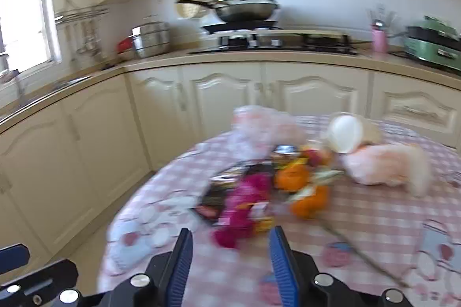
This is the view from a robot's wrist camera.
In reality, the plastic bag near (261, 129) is 114 mm wide.
